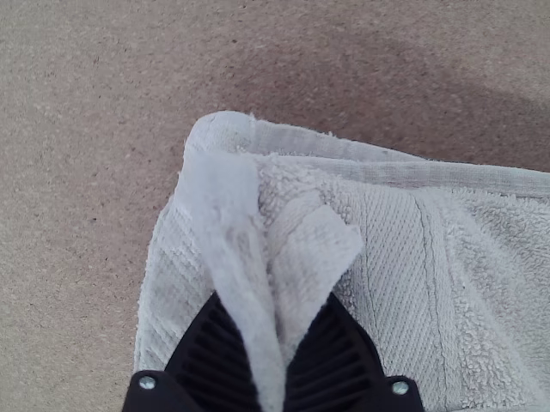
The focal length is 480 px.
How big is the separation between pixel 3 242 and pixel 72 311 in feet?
0.14

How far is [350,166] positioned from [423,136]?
0.107 ft

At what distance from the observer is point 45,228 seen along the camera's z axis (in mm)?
169

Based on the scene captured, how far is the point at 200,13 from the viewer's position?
16.2 cm

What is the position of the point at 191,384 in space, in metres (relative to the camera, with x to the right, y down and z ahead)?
(-0.020, 0.038, 0.100)

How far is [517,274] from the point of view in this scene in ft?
0.55

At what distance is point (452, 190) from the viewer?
0.17m

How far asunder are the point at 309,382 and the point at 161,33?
13.3cm

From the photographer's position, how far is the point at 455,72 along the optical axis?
0.17 m

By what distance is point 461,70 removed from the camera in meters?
0.17

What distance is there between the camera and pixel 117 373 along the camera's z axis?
6.97 inches

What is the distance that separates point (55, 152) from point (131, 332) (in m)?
0.08

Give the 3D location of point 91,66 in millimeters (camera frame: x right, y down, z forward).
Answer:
(-74, -59, 163)

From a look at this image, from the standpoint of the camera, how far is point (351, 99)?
167 millimetres

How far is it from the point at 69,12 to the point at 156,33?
0.142 ft

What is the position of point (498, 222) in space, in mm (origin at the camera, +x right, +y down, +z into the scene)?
(84, 2, 166)

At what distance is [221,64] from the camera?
16.5cm

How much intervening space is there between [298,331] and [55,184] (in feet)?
0.37
